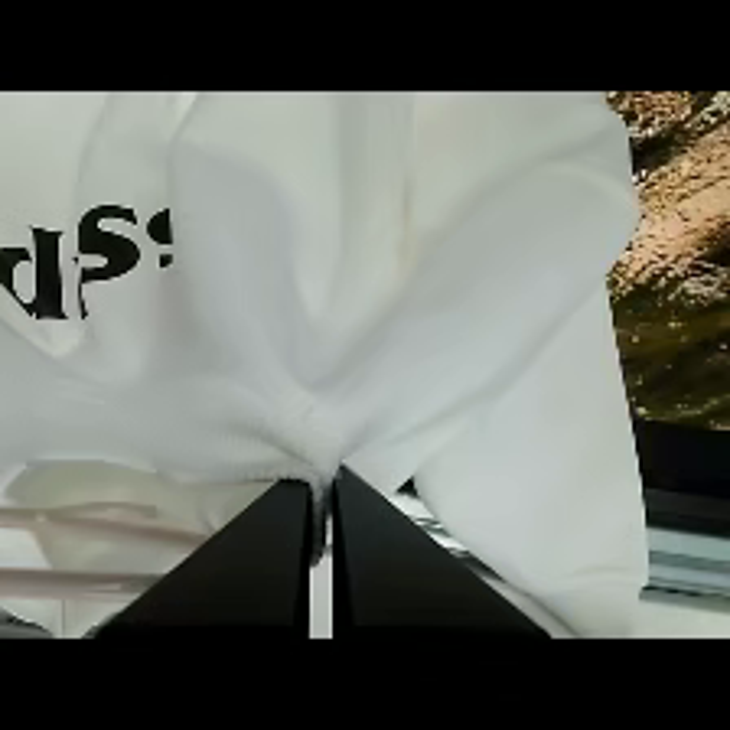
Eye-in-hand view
Operator: How far off is the spot at (477, 516) from whoever took this picture in m? Reply in plain English.
Robot: The spot at (477, 516) is at a depth of 0.454 m.
Operator: Where along the depth axis is the spot at (542, 539), counting from the camera in m? Reply in plain English.
Robot: The spot at (542, 539) lies at roughly 0.453 m from the camera.
Operator: Along the viewing direction, how far away is the spot at (487, 444) in m? Reply in plain English.
Robot: From where the picture was taken, the spot at (487, 444) is about 0.440 m away.
